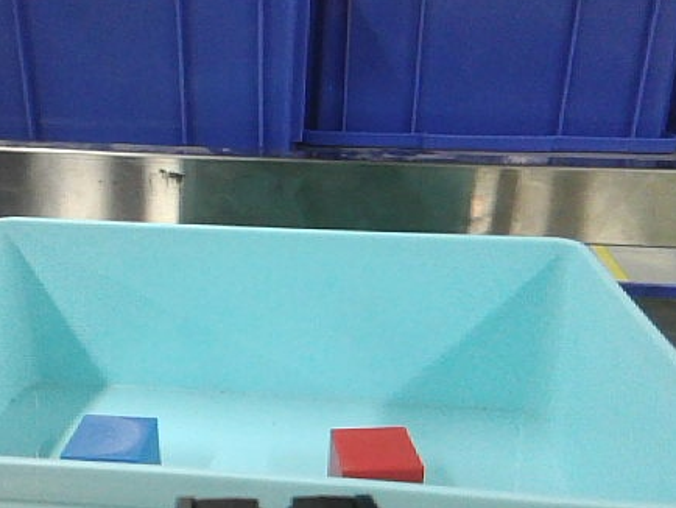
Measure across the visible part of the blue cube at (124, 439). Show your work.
Real size ≈ 3.7 cm
Edge pixels: (71, 437), (158, 441)
Size in pixels = √((158 - 71)² + (441 - 437)²) = 87 px
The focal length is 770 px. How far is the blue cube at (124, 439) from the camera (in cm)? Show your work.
Depth = focal length · real size / size in pixels = 770 · 3.7 / 87 = 32.7 cm
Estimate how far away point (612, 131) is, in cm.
70.0
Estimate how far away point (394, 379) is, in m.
0.423
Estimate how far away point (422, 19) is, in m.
0.649
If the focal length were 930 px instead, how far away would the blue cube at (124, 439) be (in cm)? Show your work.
Depth = focal length · real size / size in pixels = 930 · 3.7 / 87 = 39.6 cm
